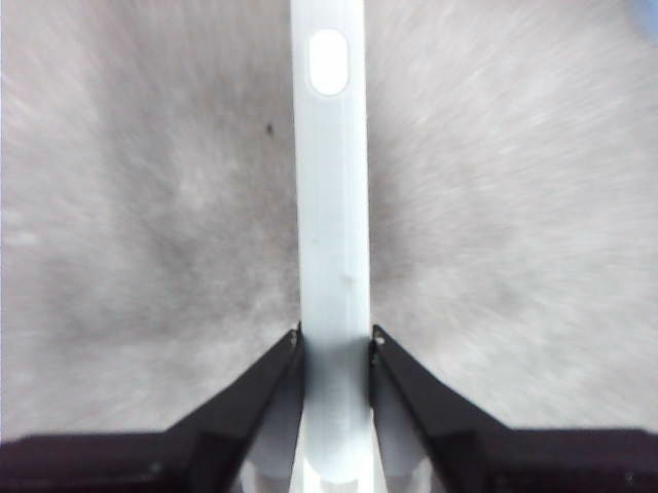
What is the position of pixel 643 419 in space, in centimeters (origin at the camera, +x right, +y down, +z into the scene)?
(13.1, 7.4, 19.9)

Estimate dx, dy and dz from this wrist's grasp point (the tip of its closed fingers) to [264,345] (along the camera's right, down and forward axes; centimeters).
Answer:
(-2.9, 1.3, 5.5)

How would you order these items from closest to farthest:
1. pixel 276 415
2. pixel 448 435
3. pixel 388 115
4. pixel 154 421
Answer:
pixel 448 435 → pixel 276 415 → pixel 154 421 → pixel 388 115

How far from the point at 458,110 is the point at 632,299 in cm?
11.2

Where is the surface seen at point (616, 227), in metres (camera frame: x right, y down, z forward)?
(0.123, -0.009, 0.207)

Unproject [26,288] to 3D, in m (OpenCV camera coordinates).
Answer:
(-0.121, 0.016, 0.182)

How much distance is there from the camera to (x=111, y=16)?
19.6cm

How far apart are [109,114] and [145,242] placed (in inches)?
2.18

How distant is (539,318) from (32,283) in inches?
8.10

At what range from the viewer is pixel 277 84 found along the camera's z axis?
198 mm

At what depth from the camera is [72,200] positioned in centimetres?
18.7

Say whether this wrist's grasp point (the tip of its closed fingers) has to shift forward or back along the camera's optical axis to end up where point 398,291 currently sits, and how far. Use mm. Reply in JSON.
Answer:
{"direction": "forward", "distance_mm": 62}

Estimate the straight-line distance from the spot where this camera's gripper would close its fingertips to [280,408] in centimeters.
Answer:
3.8

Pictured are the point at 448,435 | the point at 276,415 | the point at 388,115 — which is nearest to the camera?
the point at 448,435

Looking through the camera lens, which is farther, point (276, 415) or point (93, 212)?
point (93, 212)

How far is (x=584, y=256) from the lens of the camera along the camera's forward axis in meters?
0.204

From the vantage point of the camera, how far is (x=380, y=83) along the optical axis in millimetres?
204

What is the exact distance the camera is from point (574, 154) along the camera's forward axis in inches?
8.22

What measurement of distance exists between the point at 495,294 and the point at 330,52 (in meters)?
0.130

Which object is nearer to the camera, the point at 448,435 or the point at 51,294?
the point at 448,435

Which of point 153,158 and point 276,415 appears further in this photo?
point 153,158

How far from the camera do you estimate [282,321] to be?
0.622ft

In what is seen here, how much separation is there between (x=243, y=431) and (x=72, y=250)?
0.142 meters

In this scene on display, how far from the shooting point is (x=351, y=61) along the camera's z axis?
0.365 ft

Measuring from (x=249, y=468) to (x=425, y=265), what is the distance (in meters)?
0.132

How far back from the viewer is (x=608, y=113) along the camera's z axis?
0.696 ft

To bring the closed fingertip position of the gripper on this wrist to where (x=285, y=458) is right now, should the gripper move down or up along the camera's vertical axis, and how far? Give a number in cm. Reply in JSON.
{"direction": "down", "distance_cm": 2.1}
